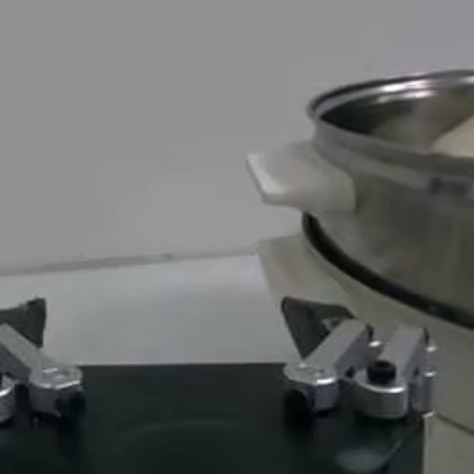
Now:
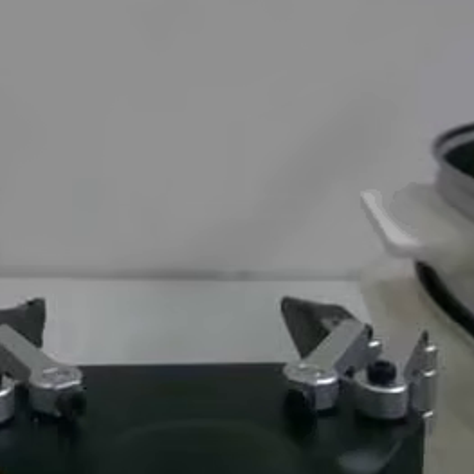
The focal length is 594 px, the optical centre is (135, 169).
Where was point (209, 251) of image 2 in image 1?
[132, 236]
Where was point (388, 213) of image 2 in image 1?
[268, 169]
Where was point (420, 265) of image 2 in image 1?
[308, 220]
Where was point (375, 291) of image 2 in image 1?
[270, 253]
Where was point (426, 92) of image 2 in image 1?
[321, 67]
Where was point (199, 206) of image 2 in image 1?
[117, 193]
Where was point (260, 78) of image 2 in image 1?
[165, 63]
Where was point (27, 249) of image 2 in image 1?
out of view
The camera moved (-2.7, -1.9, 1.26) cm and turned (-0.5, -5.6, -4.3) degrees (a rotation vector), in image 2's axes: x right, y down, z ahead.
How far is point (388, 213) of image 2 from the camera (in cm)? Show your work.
In image 1: (268, 169)
Lens distortion: small
With the camera's turn undone = (268, 169) rotated by (0.5, 5.6, 4.3) degrees = (330, 176)
Disparity in x = 330 - 388 = -58 px
Pixels from centre = 330 - 135 = 195 px
Depth = (focal length × move right - pixels from centre × move ahead) / disparity = (594 × (-2.7) - 195 × 1.26) / (-58) = (-1603.8 - 245.7) / (-58) = -1849.5 / (-58) = 31.9 cm
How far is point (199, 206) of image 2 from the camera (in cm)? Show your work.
In image 1: (117, 193)
Lens distortion: small
With the camera's turn undone = (117, 193) rotated by (0.5, 5.6, 4.3) degrees = (174, 189)
Disparity in x = 174 - 199 = -25 px
Pixels from centre = 174 - 135 = 39 px
Depth = (focal length × move right - pixels from centre × move ahead) / disparity = (594 × (-2.7) - 39 × 1.26) / (-25) = (-1603.8 - 49.14) / (-25) = -1652.94 / (-25) = 66.1 cm
